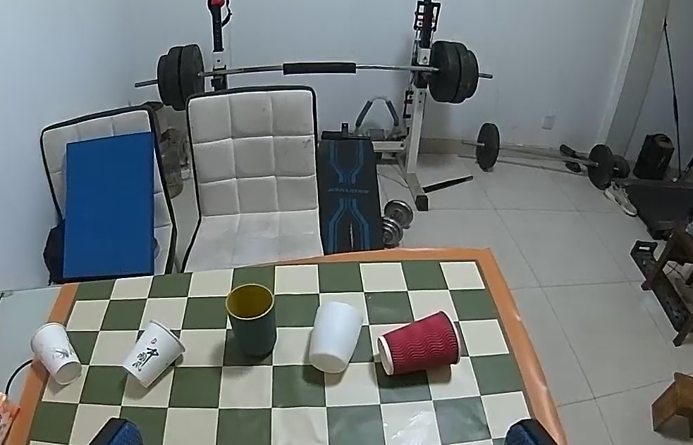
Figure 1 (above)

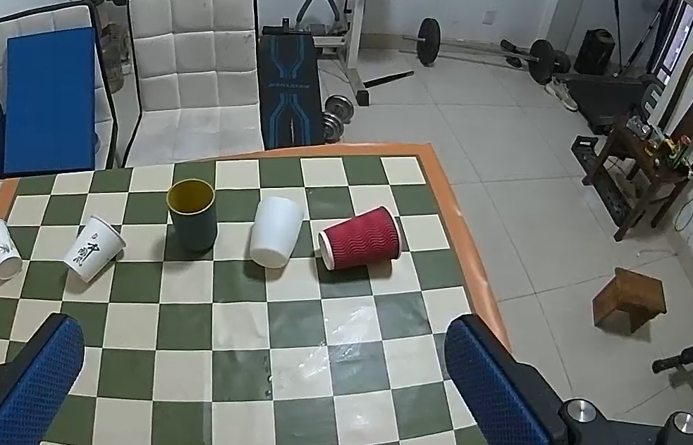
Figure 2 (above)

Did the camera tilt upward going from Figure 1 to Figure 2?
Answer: no
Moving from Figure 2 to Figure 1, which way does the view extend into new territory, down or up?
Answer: up
